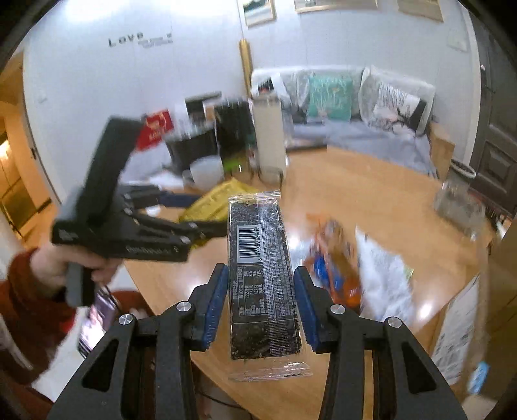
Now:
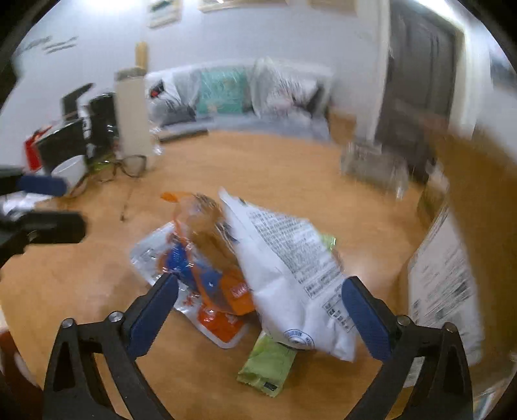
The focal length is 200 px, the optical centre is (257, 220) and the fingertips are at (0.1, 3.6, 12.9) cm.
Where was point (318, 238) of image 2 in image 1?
[403, 269]
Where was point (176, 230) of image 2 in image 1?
[317, 243]
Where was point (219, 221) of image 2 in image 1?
[345, 241]
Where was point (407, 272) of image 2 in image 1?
[445, 312]
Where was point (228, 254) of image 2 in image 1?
[351, 266]
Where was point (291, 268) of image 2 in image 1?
[386, 283]
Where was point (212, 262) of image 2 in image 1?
[341, 271]
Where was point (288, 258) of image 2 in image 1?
[385, 277]
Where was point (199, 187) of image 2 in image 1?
[325, 206]
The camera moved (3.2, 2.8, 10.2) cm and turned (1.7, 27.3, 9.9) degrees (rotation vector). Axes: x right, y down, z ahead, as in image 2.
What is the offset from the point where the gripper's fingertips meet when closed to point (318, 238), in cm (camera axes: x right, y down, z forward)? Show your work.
Same point in image 1: (403, 269)
Lens distortion: too large to triangulate
Depth by eye ≈ 13.7 cm
Right of the camera = (x − centre x) × depth / focal length = (318 − 257) × 13.7 / 200 = 4.2 cm
Down from the camera = (y − centre y) × depth / focal length = (238 − 220) × 13.7 / 200 = 1.2 cm
Offset = (right, down, depth) − fingertips = (4.2, 1.2, 13.7) − (0.1, 3.6, 12.9) = (4.1, -2.4, 0.8) cm
If I closed now, would that point be between the fingertips? no
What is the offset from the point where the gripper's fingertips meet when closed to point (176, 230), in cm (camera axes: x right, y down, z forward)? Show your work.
Same point in image 1: (317, 243)
Lens distortion: too large to triangulate
Depth by eye ≈ 18.0 cm
Right of the camera ≈ -7.7 cm
Down from the camera ≈ 0.9 cm
Offset = (right, down, depth) − fingertips = (-7.7, 0.9, 18.0) − (0.1, 3.6, 12.9) = (-7.8, -2.7, 5.1) cm
If I closed now, would that point be between the fingertips? no
